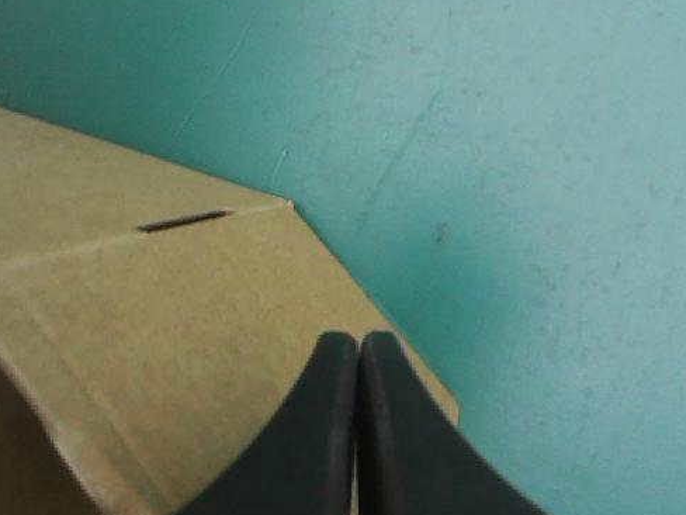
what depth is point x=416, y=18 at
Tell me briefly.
27.2 cm.
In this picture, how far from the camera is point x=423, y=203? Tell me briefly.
Close to 27.7 cm.
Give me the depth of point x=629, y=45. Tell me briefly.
About 26.2 cm from the camera.
